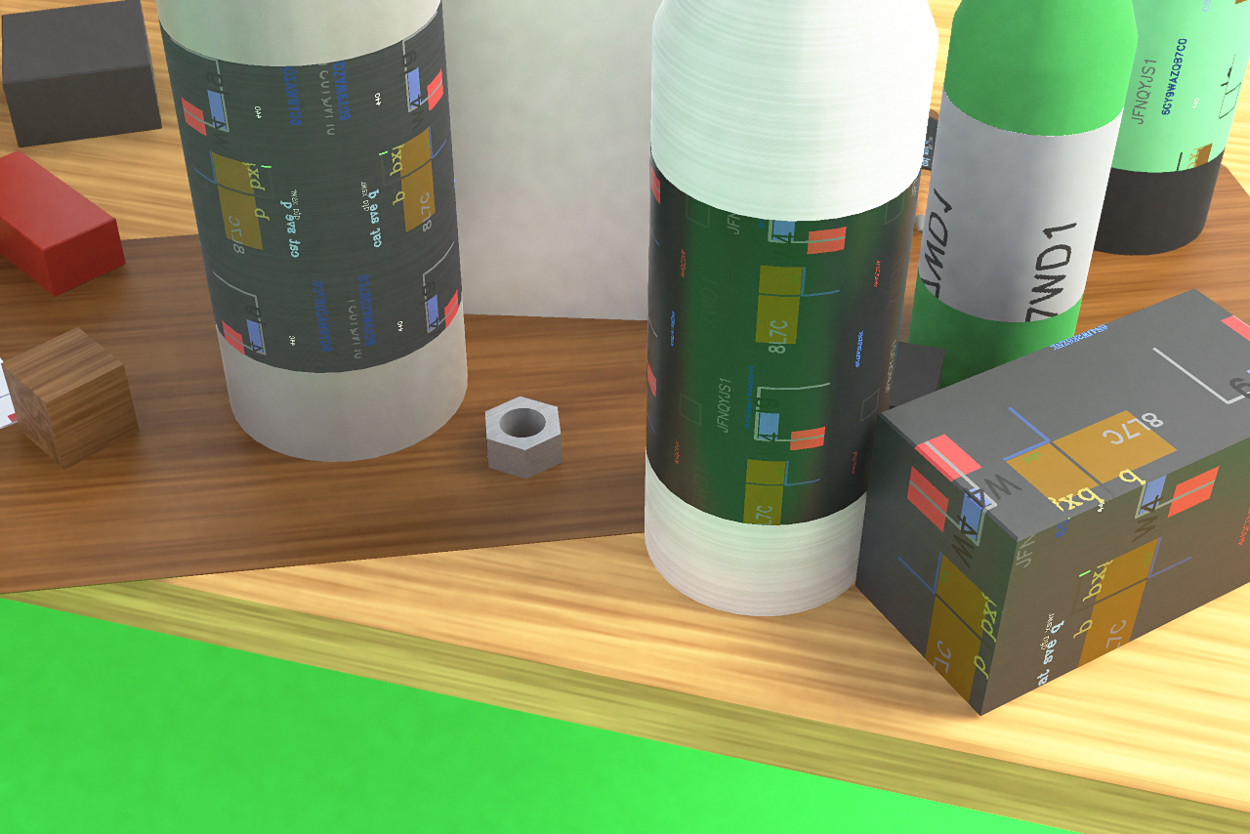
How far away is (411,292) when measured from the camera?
1.867 feet

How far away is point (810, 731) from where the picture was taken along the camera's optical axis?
1.699ft

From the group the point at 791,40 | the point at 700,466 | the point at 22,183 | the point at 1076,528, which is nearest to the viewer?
the point at 791,40

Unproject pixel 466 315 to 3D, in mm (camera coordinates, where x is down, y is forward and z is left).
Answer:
(-40, 667, 62)

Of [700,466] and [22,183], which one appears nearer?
[700,466]

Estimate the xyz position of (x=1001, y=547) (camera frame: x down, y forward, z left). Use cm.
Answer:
(3.6, 47.2, -10.5)

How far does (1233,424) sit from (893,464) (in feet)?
0.331

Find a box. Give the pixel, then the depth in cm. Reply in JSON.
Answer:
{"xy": [78, 72], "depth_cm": 75.0}

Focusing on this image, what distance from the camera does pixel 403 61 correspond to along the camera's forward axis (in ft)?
1.702

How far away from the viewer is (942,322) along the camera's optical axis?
61.2 centimetres

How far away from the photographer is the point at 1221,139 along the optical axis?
2.232 ft

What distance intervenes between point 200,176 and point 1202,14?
1.211ft

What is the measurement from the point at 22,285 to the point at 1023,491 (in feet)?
1.360

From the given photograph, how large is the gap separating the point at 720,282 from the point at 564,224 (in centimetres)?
18.3

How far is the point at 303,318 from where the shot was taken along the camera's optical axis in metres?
0.560

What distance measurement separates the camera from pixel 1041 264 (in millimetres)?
583

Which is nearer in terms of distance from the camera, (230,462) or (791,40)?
(791,40)

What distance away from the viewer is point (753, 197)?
1.461 ft
